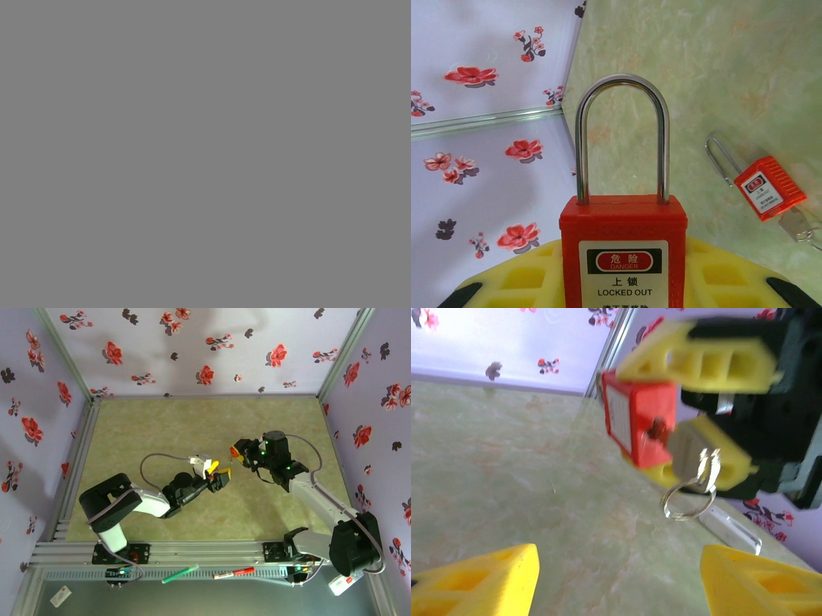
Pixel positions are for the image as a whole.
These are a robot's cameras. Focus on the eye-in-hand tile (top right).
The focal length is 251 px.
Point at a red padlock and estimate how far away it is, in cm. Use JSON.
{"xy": [767, 190], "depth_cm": 21.3}
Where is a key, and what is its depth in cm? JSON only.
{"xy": [795, 225], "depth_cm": 21.0}
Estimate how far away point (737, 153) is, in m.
0.26
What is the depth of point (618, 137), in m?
0.50
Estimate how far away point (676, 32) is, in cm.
29.5
